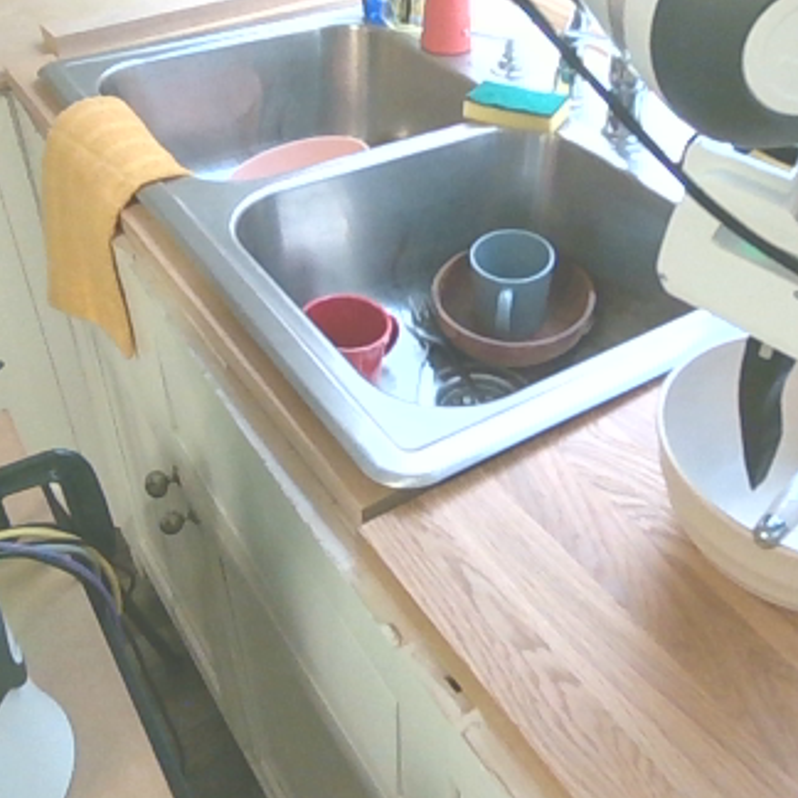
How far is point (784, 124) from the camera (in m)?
0.324
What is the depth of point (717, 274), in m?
0.477
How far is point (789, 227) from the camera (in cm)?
43.8
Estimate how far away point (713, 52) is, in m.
0.312
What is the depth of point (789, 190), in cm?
43.7
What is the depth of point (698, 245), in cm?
47.9
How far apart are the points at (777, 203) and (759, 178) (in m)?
0.015
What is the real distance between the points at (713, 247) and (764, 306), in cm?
3.8
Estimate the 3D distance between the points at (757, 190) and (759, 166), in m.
0.016
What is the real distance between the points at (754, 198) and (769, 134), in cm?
11.8
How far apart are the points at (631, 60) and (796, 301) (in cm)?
16.1
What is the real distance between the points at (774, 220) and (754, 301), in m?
0.045
